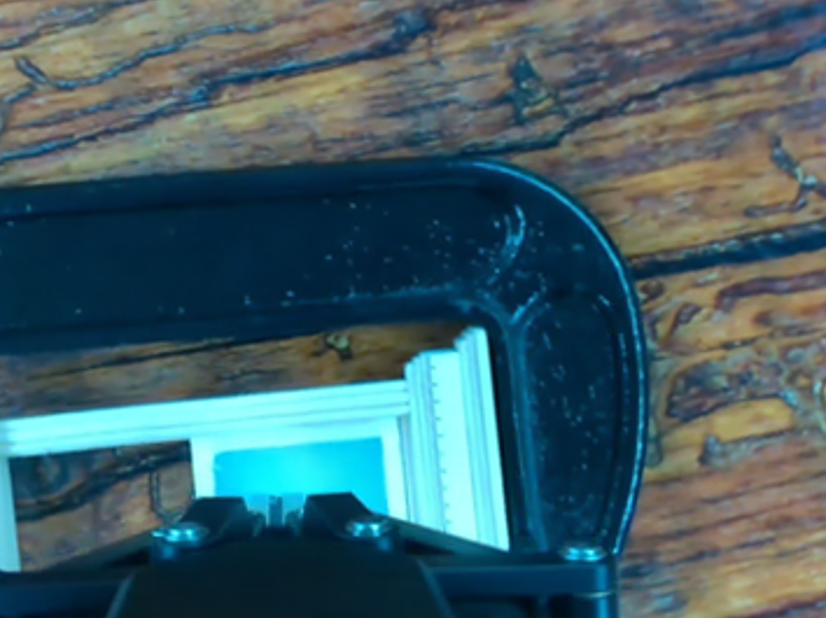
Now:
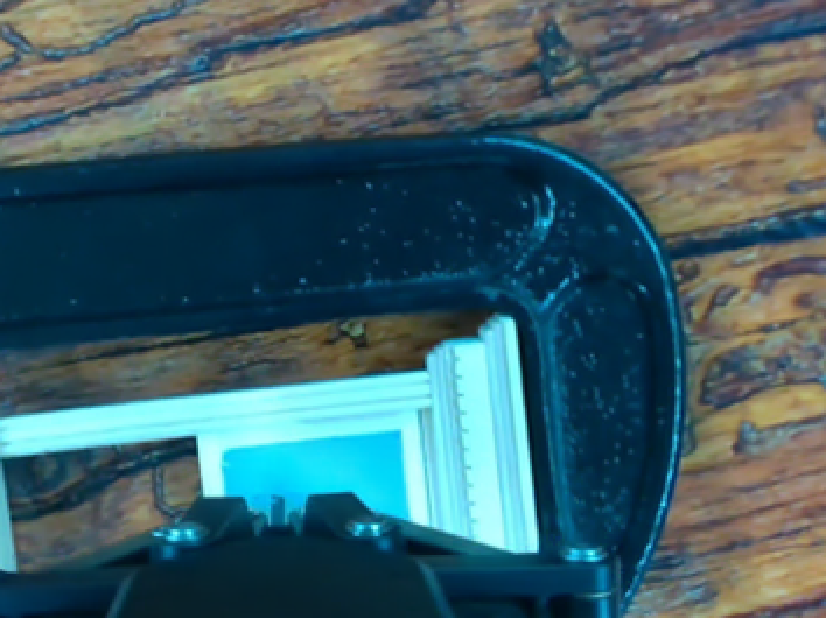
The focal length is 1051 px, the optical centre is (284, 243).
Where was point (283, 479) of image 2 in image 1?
[271, 482]
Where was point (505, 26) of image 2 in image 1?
[479, 61]
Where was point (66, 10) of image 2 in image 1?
[78, 45]
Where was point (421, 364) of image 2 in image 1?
[400, 374]
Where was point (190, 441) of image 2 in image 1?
[184, 446]
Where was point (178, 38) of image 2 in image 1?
[179, 70]
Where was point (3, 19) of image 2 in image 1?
[20, 53]
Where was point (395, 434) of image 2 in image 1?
[376, 440]
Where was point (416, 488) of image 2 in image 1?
[395, 491]
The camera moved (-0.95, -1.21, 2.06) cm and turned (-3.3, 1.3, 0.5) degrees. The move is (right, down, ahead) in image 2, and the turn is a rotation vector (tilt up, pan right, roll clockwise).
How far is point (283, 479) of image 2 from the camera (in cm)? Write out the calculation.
Match in image 1: (271, 482)
Lens distortion: small
Without the rotation = (271, 482) rotated by (3.3, -1.3, -0.5) degrees = (249, 419)
Disparity in y = 419 − 479 = -60 px
Pixels from centre = 419 − 243 = 176 px
Depth = (focal length × move down − pixels from centre × move ahead) / disparity = (1051 × (-1.21) − 176 × 2.06) / (-60) = (-1271.71 − 362.56) / (-60) = -1634.27 / (-60) = 27.2 cm
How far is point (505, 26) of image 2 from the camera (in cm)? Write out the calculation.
Match in image 1: (479, 61)
Lens distortion: small
Without the rotation = (479, 61) rotated by (3.3, -1.3, -0.5) degrees = (455, -3)
Disparity in x = 455 − 505 = -50 px
Pixels from centre = 455 − 284 = 171 px
Depth = (focal length × move right − pixels from centre × move ahead) / disparity = (1051 × (-0.95) − 171 × 2.06) / (-50) = (-998.45 − 352.26) / (-50) = -1350.71 / (-50) = 27.0 cm
